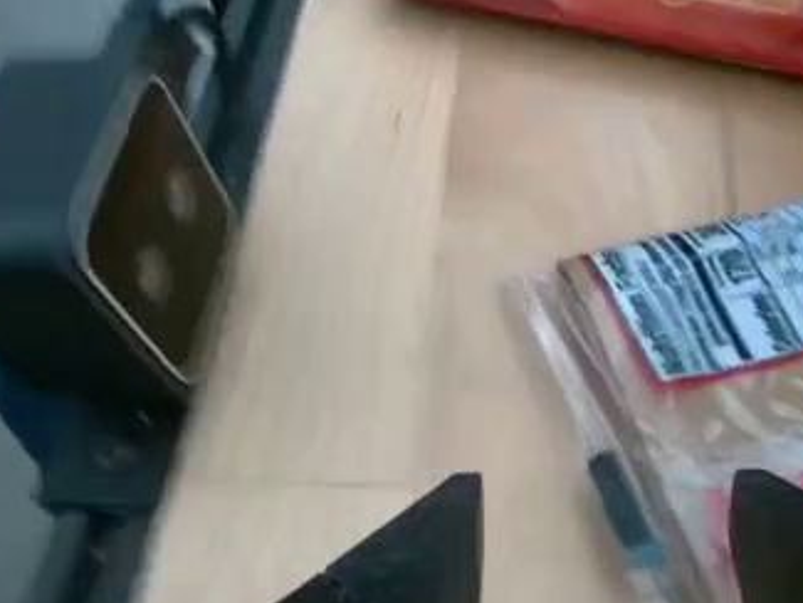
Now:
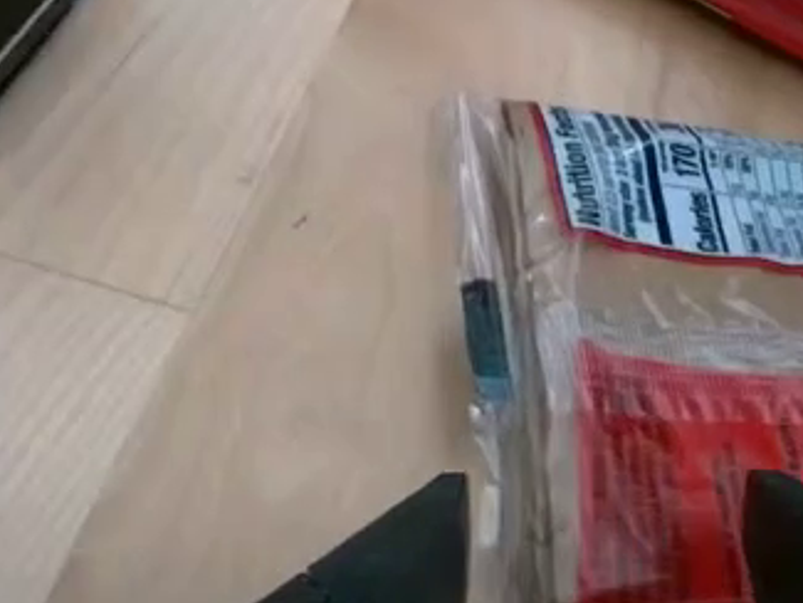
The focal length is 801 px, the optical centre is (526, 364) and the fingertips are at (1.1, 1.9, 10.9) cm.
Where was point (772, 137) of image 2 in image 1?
out of view
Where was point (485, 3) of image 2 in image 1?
[555, 126]
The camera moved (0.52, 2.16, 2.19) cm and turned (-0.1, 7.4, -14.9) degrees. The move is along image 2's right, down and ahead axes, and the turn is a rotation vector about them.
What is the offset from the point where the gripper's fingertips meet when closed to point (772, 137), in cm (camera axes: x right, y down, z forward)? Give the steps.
Same point in image 1: out of view, so can't triangulate
Depth ≈ 18.1 cm
Right of the camera = (x - centre x) · depth / focal length = (772 - 526) · 18.1 / 801 = 5.6 cm
Down from the camera = (y - centre y) · depth / focal length = (137 - 364) · 18.1 / 801 = -5.1 cm
Offset = (right, down, depth) - fingertips = (5.6, -5.1, 18.1) - (1.1, 1.9, 10.9) = (4.5, -7.0, 7.2) cm
If I closed now, would that point be between the fingertips? no
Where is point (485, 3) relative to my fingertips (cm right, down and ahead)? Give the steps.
Same point in image 1: (555, 126)
Lens distortion: small
Without the rotation = (555, 126) rotated by (0.1, -7.4, 14.9) degrees = (513, 127)
Disparity in y = 127 - 3 = 124 px
Pixels from centre = 127 - 364 = -237 px
Depth = (focal length · move down - pixels from centre · move ahead) / disparity = (801 · 2.16 - (-237) · 2.19) / 124 = (1730.16 - (-519.03)) / 124 = 2249.19 / 124 = 18.1 cm
Right of the camera = (x - centre x) · depth / focal length = (485 - 526) · 18.1 / 801 = -0.9 cm
Down from the camera = (y - centre y) · depth / focal length = (3 - 364) · 18.1 / 801 = -8.2 cm
Offset = (right, down, depth) - fingertips = (-0.9, -8.2, 18.1) - (1.1, 1.9, 10.9) = (-2.0, -10.1, 7.2) cm
If I closed now, would that point be between the fingertips? no
